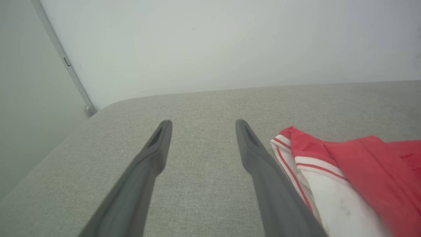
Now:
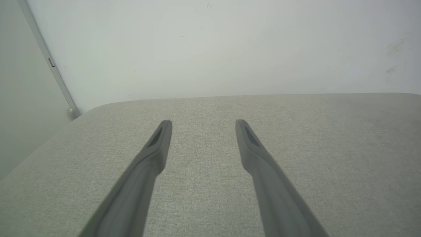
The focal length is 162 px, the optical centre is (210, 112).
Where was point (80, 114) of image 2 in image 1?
[96, 111]
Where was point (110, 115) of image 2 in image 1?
[125, 111]
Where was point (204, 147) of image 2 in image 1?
[221, 142]
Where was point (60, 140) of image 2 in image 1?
[78, 137]
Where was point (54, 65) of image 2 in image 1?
[70, 65]
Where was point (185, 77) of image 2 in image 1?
[197, 70]
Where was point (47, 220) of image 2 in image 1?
[68, 216]
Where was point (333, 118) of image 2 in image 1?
[360, 108]
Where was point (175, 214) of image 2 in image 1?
[195, 211]
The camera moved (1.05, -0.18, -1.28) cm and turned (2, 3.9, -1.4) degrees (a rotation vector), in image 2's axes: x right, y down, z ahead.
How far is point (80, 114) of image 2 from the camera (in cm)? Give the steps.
In image 1: (96, 111)
Lens distortion: small
Without the rotation = (96, 111) rotated by (-2, -3.9, 1.4) degrees = (79, 114)
Shift in x = 79 − 80 = -1 px, too small to triangulate
Depth ≈ 79.2 cm
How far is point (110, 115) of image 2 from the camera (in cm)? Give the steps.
In image 1: (125, 111)
Lens distortion: small
Without the rotation = (125, 111) rotated by (-2, -3.9, 1.4) degrees = (110, 114)
Shift in y = 114 − 115 = -1 px, too small to triangulate
Depth ≈ 42.7 cm
